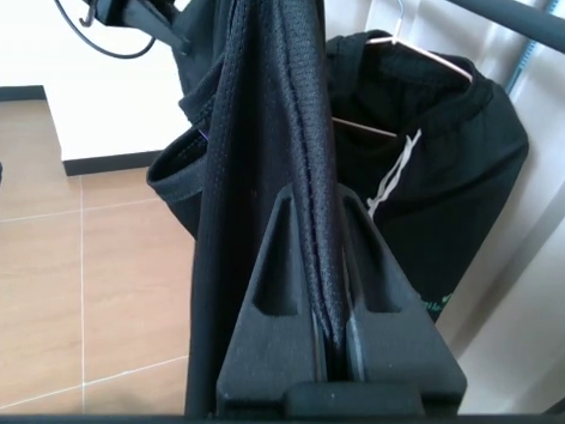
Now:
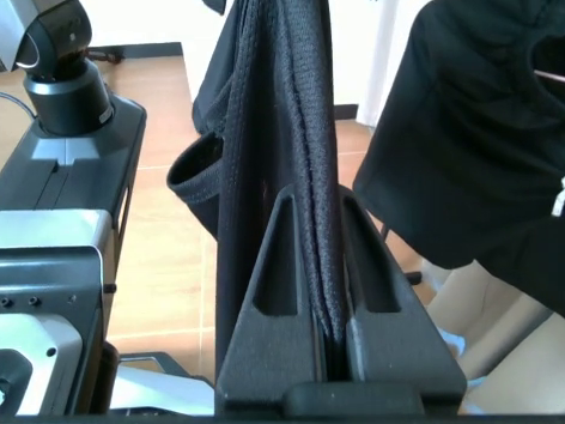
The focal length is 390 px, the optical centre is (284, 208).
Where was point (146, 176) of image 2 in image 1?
[4, 230]
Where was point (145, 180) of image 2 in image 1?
[3, 234]
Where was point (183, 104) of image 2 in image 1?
[48, 151]
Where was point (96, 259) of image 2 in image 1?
out of view
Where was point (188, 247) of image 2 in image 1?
[62, 300]
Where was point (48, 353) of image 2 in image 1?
out of view
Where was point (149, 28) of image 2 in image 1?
[3, 71]
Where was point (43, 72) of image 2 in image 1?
out of view
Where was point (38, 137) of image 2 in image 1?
out of view
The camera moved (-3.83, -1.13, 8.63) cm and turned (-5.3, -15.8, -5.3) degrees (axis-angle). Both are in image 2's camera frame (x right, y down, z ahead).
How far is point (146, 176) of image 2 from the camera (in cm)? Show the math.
Same point in image 1: (4, 230)
Lens distortion: small
Without the rotation = (4, 230) rotated by (5.3, 15.8, 5.3) degrees = (143, 175)
Shift in x = 143 - 146 = -3 px, too small to triangulate
Estimated depth ≈ 165.2 cm
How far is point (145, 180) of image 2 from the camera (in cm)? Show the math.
Same point in image 1: (3, 234)
Lens distortion: small
Without the rotation = (3, 234) rotated by (5.3, 15.8, 5.3) degrees = (143, 179)
Shift in x = 143 - 145 = -2 px, too small to triangulate
Estimated depth ≈ 163.4 cm
